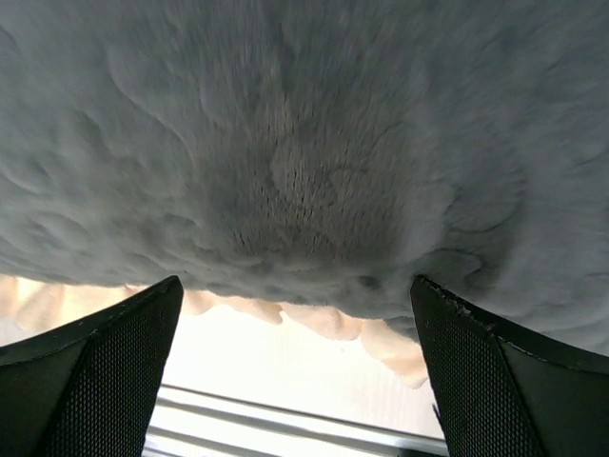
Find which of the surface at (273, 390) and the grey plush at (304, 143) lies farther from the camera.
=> the surface at (273, 390)
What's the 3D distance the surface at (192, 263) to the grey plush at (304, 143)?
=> about 3 in
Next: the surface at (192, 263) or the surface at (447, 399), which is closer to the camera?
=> the surface at (447, 399)
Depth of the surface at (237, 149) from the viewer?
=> about 5 in
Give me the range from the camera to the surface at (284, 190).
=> about 5 in
